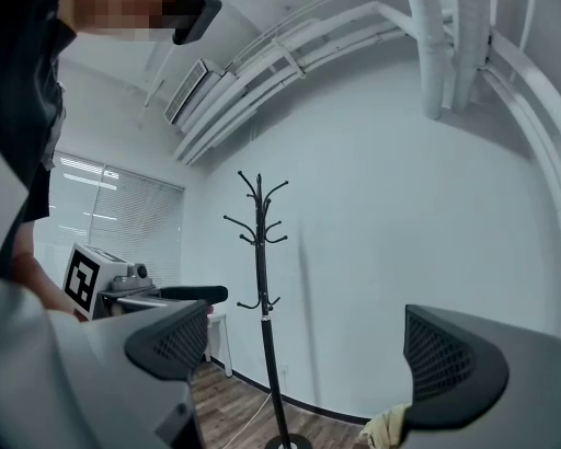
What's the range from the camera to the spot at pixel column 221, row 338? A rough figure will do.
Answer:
1.5 m
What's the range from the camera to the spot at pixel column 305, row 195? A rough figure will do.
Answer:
1.2 m
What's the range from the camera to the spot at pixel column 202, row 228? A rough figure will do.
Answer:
2.3 m
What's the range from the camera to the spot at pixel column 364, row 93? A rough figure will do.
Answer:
1.0 m
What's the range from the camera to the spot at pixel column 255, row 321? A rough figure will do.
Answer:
1.3 m
